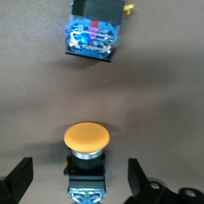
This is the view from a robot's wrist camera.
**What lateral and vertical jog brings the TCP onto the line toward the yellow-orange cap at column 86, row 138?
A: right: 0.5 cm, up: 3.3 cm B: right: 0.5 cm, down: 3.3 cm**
A

